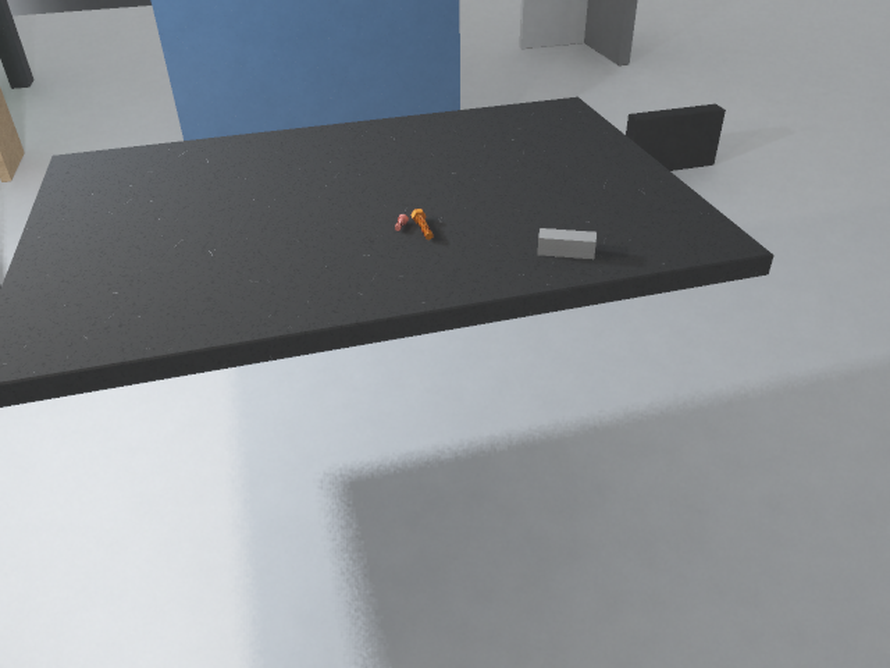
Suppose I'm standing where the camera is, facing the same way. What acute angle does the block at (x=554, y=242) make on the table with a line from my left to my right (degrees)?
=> 10
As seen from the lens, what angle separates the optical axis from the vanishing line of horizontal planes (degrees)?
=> 37
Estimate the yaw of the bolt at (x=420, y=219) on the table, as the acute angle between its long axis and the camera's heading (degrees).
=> 14
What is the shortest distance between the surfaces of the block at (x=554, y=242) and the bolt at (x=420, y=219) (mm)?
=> 127
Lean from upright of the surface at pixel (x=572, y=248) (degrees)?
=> 1
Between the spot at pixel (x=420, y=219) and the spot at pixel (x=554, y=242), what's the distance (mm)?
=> 173
